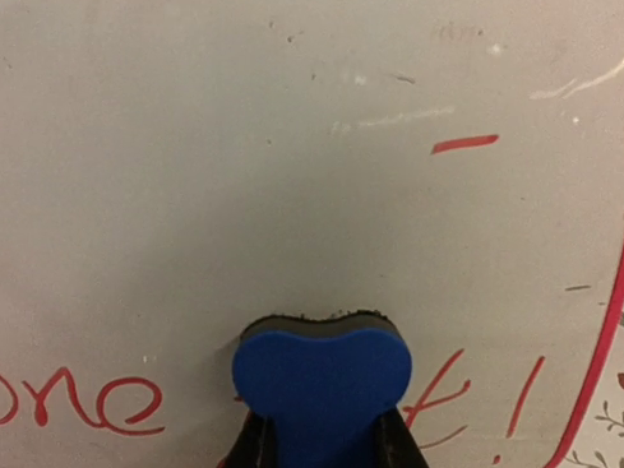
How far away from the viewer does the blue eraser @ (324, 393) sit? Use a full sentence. From the viewpoint of this photo, the blue eraser @ (324, 393) is 8.5 centimetres away.
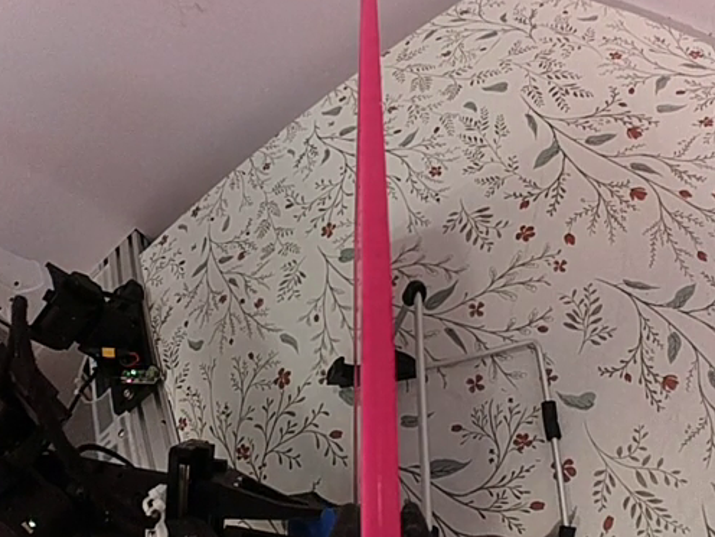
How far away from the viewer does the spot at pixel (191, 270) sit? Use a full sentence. From the viewpoint of this photo, the spot at pixel (191, 270) is 59.2 centimetres away.
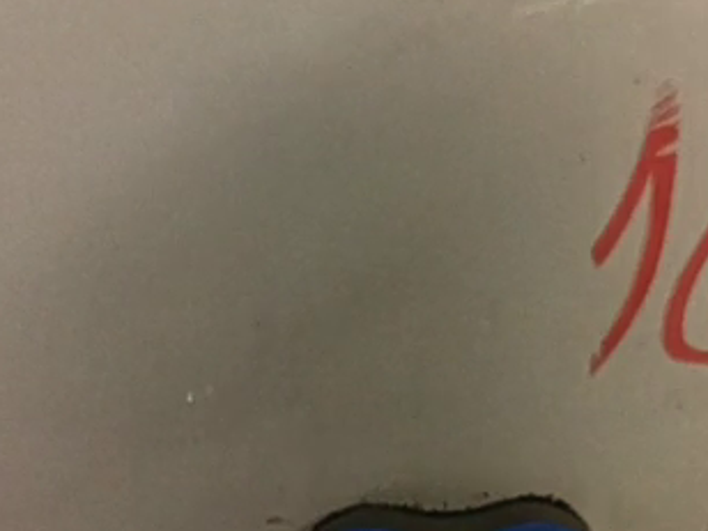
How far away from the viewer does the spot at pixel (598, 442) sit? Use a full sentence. From the viewpoint of this photo, the spot at pixel (598, 442) is 9.3 centimetres away.
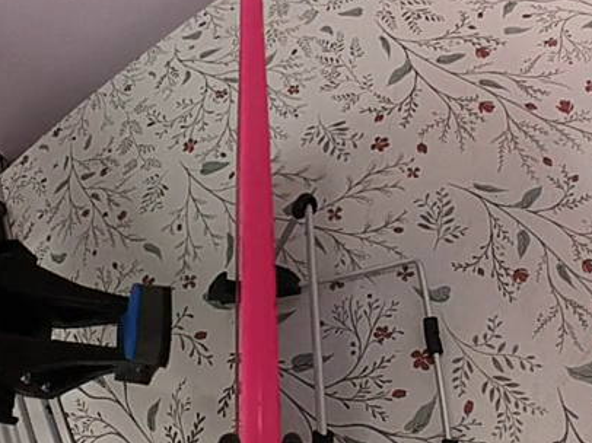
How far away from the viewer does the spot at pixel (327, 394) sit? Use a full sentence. From the viewpoint of this photo, the spot at pixel (327, 394) is 34.1 centimetres away.
